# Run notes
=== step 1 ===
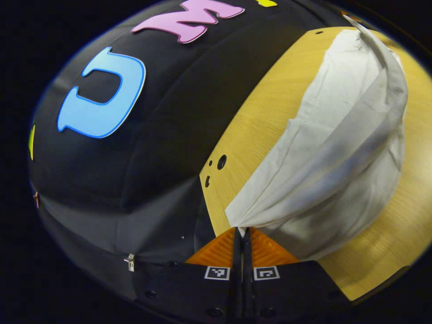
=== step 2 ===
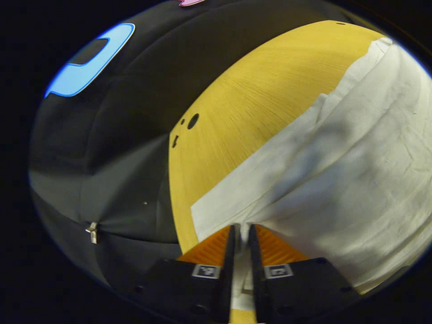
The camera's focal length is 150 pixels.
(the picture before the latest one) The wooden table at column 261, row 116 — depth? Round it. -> approximately 37 centimetres
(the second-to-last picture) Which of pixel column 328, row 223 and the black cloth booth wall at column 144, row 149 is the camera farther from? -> the black cloth booth wall at column 144, row 149
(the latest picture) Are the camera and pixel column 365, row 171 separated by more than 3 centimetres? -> yes
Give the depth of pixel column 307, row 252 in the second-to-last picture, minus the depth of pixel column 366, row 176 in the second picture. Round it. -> 5 centimetres
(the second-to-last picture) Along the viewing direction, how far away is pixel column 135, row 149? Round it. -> approximately 50 centimetres
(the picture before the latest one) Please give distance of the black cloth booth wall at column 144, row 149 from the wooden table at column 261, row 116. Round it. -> approximately 44 centimetres
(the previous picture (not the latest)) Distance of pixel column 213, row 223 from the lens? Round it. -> approximately 36 centimetres
